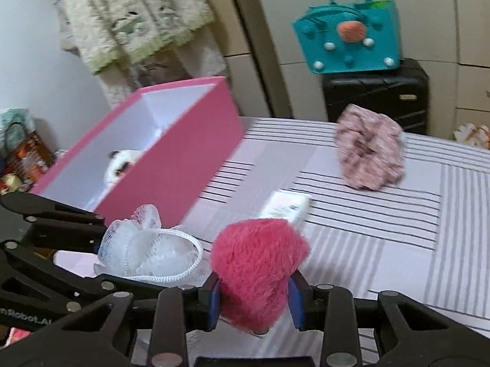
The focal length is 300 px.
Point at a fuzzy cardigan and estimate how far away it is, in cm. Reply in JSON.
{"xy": [127, 0], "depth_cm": 78.1}
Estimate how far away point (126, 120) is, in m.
0.49
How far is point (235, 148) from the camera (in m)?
0.46
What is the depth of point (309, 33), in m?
0.77
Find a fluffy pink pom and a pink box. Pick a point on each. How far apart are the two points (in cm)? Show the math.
Fluffy pink pom: pixel (258, 263), depth ≈ 12.7 cm
Pink box: pixel (175, 155), depth ≈ 34.7 cm
Gap across the image ≈ 13.1 cm
Depth gap = 34.7 - 12.7 = 22.0 cm
Total distance = √(gap across the image² + depth gap²) = √(13.1² + 22.0²) = 25.6 cm
